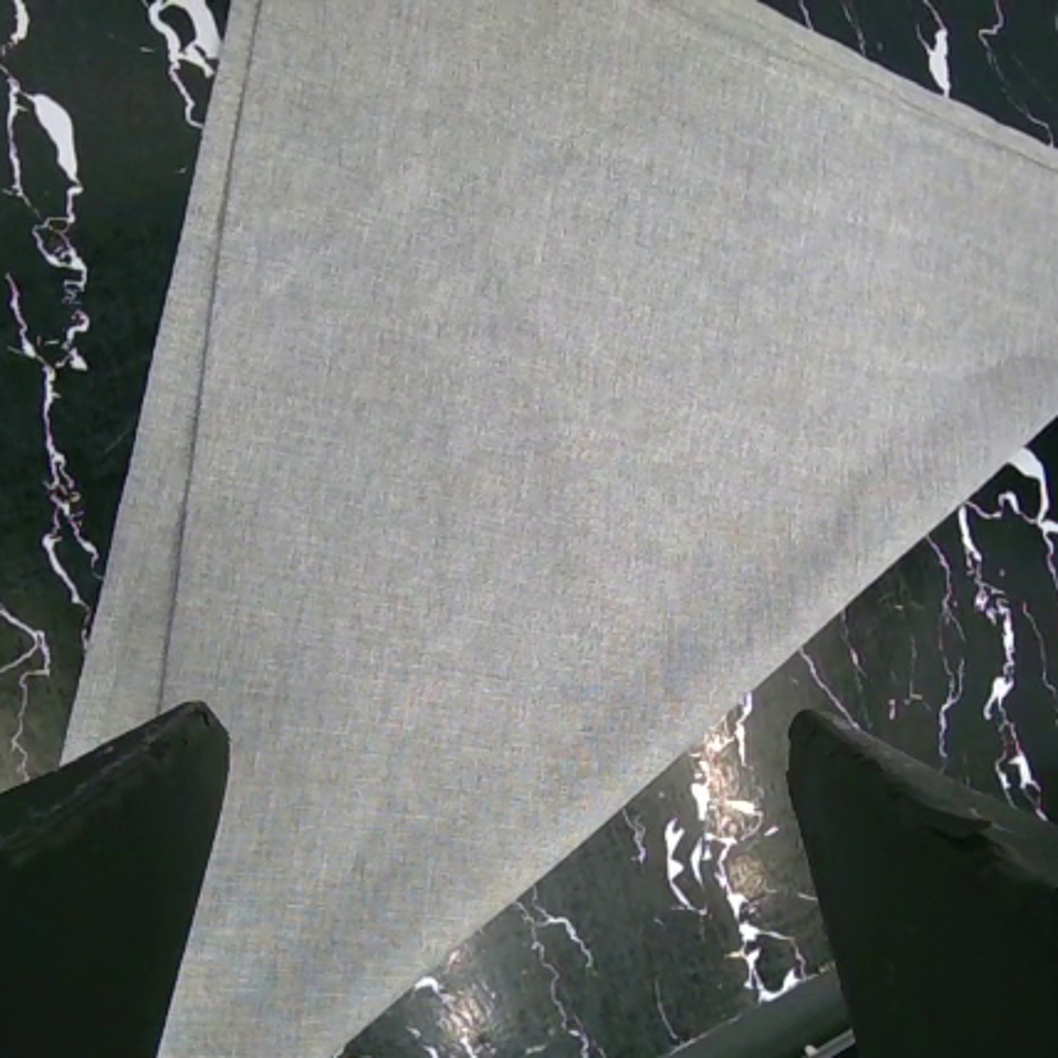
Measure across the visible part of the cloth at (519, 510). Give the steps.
Real span: about 26.4 cm
Edges: (200, 154), (710, 723)
Span in pixels = sqrt((710 - 200)^2 + (723 - 154)^2) = 764 px
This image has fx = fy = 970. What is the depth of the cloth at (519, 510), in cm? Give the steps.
Depth = focal length * real span / span in pixels = 970 * 26.4 / 764 = 33.5 cm
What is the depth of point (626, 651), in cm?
35.7
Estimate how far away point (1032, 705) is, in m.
0.438
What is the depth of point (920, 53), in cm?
42.4
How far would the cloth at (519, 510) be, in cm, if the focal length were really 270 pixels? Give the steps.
Depth = focal length * real span / span in pixels = 270 * 26.4 / 764 = 9.3 cm
